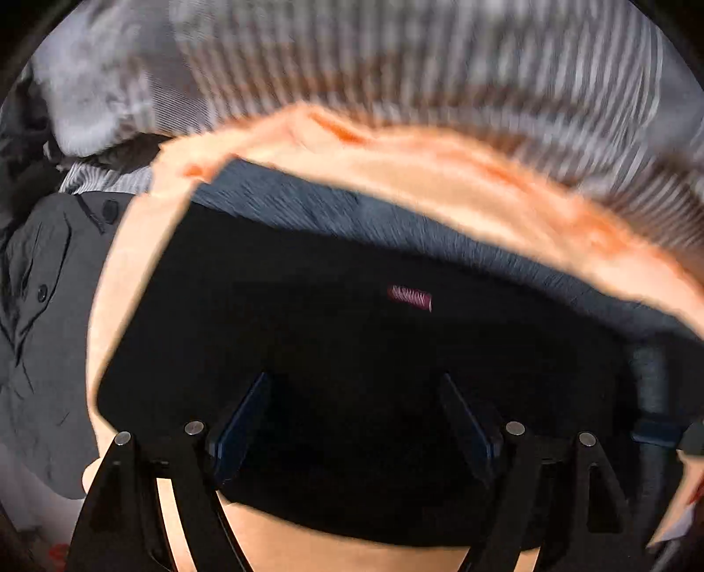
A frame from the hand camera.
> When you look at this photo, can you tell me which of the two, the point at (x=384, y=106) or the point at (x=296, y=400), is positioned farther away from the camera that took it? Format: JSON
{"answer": "point at (x=384, y=106)"}
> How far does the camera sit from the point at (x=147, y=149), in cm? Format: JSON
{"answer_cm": 19.4}
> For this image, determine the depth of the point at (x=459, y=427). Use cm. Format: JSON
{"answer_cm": 8.8}
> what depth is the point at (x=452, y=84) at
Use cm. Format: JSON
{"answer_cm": 12.6}
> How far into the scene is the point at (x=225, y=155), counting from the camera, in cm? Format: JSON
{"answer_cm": 19.1}
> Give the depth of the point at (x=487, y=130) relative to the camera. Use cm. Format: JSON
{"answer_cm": 15.1}
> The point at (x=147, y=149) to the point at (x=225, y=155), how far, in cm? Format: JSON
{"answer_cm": 11.6}
